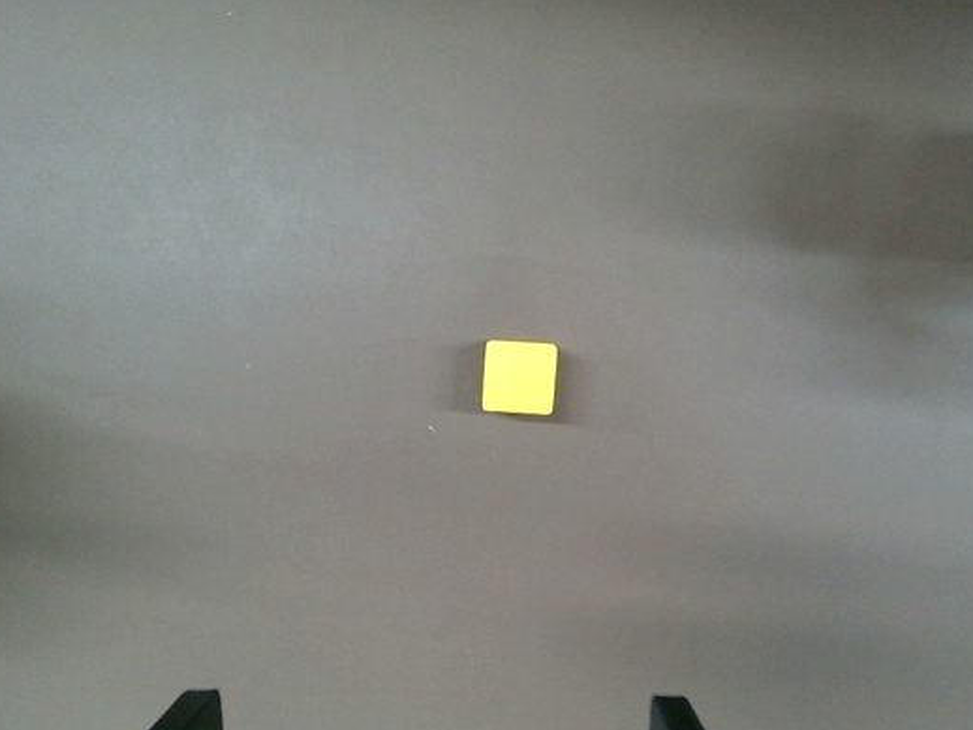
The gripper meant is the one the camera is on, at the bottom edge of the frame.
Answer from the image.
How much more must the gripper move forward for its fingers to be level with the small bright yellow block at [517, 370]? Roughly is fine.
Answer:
About 37 cm along the axis.
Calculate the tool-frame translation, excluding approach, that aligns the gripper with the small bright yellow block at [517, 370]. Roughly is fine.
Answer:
It's 3 cm right and 7 cm up in the gripper's frame.
